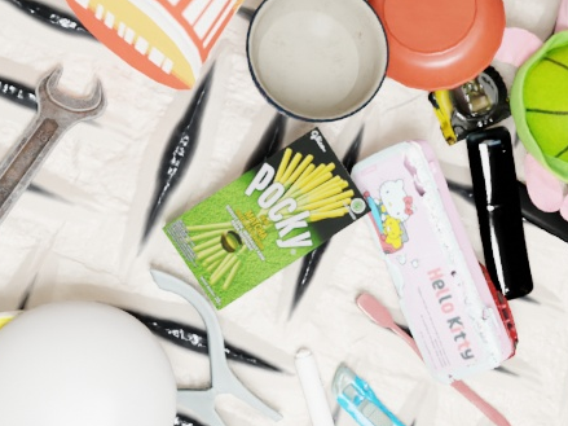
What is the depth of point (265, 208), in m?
0.945
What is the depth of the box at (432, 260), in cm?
97.7
